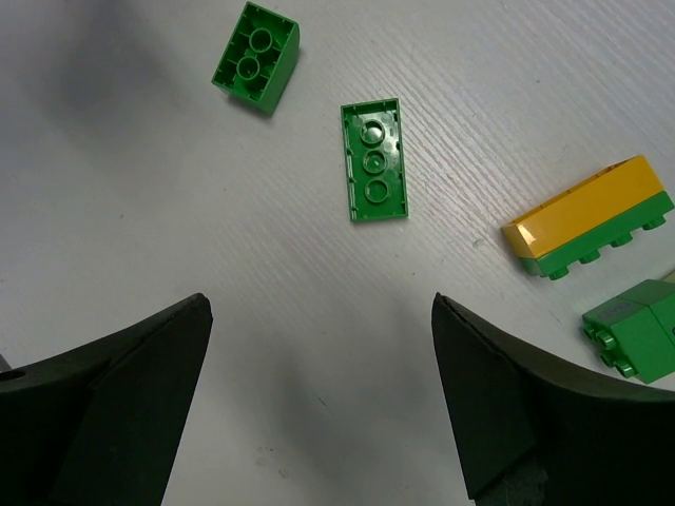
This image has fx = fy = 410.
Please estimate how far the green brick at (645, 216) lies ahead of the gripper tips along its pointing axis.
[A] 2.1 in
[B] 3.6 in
A
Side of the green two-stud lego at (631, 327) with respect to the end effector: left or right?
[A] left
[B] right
B
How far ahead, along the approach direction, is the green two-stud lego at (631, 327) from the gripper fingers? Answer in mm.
15 mm.
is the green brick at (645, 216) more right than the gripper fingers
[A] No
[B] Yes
B
